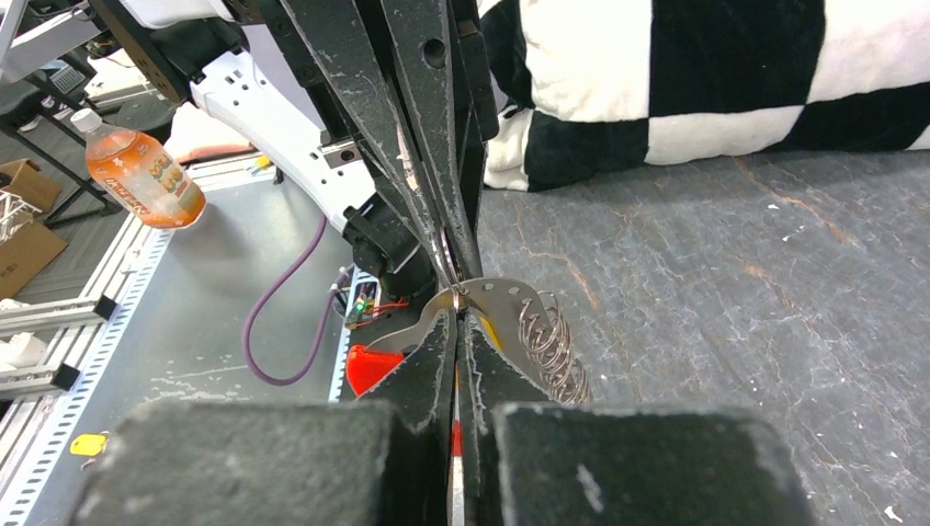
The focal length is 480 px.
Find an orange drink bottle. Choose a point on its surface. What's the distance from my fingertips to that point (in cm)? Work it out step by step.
Where the fingertips would meet: at (457, 318), depth ≈ 15.0 cm
Orange drink bottle: at (137, 175), depth ≈ 67.1 cm
Forward = object depth - fingertip depth = 67.1 - 15.0 = 52.1 cm
Right of the fingertips ≈ -46.3 cm
Down from the fingertips ≈ -14.4 cm
Total distance = sqrt(forward^2 + right^2 + down^2) = sqrt(52.1^2 + (-46.3)^2 + (-14.4)^2) = 71.2 cm
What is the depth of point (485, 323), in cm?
15.8
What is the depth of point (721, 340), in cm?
45.8
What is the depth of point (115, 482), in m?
0.030
